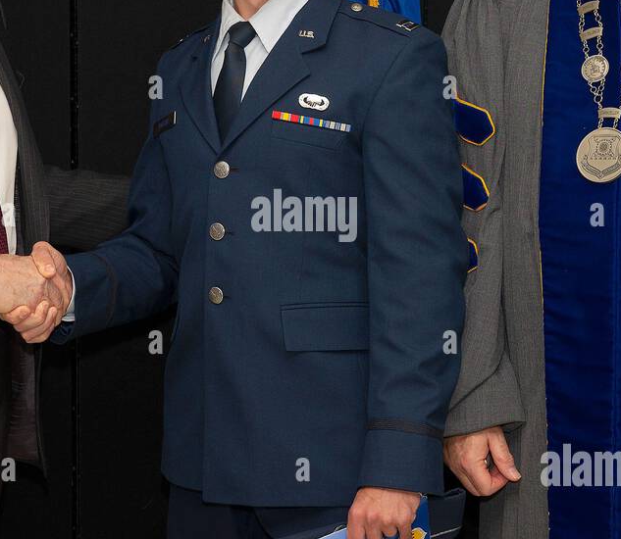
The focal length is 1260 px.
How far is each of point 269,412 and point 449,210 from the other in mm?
564

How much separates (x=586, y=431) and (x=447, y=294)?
0.46m

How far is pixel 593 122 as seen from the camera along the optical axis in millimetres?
2708

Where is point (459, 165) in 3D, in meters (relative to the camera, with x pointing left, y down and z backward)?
(-0.32, -0.22, -2.67)

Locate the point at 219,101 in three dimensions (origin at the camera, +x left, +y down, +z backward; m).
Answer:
(0.20, -0.37, -2.79)

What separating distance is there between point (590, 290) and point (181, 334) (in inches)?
35.3

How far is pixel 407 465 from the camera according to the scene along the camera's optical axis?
254cm

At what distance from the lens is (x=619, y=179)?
8.84 ft

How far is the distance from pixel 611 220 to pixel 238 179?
80cm

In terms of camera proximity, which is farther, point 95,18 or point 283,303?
point 95,18

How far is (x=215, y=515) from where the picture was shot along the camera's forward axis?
108 inches

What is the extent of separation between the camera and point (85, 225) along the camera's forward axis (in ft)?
10.7

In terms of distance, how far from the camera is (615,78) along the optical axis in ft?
8.88

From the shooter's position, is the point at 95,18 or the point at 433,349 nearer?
the point at 433,349

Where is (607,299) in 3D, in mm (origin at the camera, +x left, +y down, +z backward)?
(-637, 64, -2713)

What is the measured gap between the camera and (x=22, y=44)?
3.63 meters

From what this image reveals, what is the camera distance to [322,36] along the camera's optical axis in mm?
2689

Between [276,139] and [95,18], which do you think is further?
[95,18]

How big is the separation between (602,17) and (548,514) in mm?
1097

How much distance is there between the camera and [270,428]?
2.64 meters

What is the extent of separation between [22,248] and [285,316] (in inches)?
27.2
